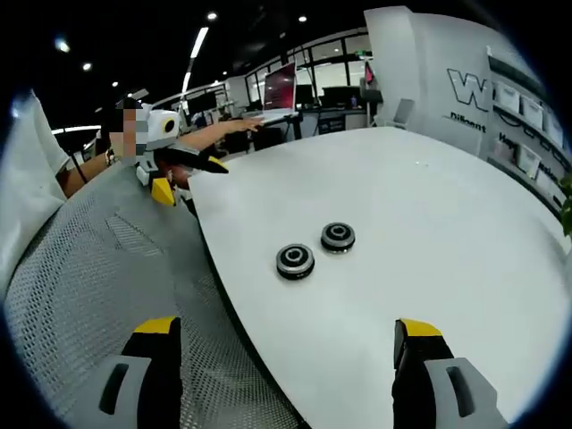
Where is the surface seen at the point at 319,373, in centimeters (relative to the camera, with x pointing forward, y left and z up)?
(12.5, -2.6, -12.3)

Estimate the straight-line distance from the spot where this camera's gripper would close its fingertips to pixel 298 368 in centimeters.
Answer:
5.9

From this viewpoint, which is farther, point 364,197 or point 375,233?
point 364,197

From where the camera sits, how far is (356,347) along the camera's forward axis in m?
0.138

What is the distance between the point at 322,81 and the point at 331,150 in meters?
3.461

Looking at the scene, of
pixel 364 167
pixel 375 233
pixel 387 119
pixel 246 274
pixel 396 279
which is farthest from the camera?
pixel 387 119

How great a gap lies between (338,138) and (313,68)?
134.42 inches

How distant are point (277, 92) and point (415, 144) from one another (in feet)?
2.088

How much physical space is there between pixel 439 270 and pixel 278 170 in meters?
0.396

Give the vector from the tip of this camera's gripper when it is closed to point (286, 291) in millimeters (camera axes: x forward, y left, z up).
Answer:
(68, 6, -6)

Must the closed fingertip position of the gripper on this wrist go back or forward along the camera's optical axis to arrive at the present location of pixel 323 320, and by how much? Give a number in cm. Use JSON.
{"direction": "forward", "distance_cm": 3.8}

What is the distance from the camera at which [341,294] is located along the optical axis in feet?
0.600

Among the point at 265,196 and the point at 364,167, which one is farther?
the point at 364,167

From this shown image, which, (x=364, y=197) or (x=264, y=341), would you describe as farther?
(x=364, y=197)

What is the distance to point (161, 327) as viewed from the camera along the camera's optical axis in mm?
83

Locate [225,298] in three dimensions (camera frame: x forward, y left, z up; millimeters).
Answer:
(206, 75, -83)

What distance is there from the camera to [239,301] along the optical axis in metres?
0.190

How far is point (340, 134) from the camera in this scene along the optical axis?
71.3cm

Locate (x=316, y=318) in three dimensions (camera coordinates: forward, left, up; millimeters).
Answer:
(166, -27, -87)

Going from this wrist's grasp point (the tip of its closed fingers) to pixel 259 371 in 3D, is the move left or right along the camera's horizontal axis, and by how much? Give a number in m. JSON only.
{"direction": "left", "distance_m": 0.031}

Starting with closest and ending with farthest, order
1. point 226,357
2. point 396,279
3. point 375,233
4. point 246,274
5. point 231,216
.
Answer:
point 226,357
point 396,279
point 246,274
point 375,233
point 231,216

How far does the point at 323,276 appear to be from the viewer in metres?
0.203

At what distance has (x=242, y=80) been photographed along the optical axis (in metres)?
3.508

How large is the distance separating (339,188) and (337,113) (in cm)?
199.9

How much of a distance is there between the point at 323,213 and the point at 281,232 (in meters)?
0.074

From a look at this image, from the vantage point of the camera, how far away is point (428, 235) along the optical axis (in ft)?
0.739

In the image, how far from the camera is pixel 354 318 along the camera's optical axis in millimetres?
160
